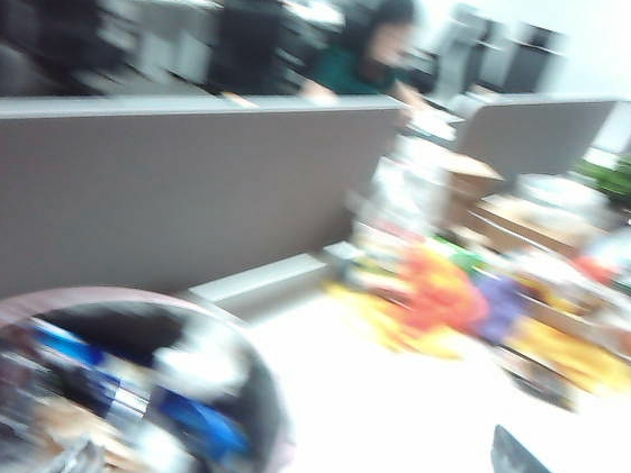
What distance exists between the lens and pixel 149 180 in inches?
25.55

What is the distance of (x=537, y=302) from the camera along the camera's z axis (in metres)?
0.921

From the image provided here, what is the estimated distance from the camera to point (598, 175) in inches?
52.23

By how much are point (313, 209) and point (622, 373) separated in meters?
0.624

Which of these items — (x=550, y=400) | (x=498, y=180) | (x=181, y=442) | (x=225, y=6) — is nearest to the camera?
(x=181, y=442)

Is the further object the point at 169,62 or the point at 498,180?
the point at 169,62

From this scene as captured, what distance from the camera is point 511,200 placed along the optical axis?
1.330m

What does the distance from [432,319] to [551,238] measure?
1.391ft

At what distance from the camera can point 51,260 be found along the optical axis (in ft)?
2.042

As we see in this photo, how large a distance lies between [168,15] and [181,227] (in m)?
3.385

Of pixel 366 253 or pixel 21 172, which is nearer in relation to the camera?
pixel 21 172

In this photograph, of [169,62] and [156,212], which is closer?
[156,212]

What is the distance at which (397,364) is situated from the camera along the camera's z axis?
818 mm

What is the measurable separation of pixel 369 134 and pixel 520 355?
0.474m

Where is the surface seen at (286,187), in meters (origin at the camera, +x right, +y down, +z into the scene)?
(-0.047, -0.080, 0.828)

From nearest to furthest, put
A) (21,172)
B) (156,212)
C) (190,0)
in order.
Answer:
(21,172)
(156,212)
(190,0)

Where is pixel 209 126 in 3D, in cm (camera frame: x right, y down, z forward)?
(-13.5, -14.1, 66.4)

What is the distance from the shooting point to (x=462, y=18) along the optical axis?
455.7 centimetres

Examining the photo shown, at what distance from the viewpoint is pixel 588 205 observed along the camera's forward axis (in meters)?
1.156

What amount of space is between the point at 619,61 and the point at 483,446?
4052 mm

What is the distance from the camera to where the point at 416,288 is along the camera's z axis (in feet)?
2.883

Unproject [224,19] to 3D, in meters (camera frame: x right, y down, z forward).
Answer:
(-0.528, -1.265, 3.047)

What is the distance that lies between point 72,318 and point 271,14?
303.0cm
